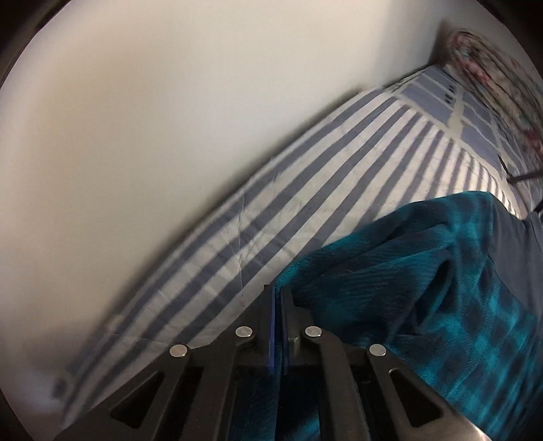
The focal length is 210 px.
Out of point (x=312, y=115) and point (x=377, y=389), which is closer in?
Point (x=377, y=389).
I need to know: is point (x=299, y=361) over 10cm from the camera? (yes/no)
No.
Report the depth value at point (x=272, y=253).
Approx. 15.4cm.
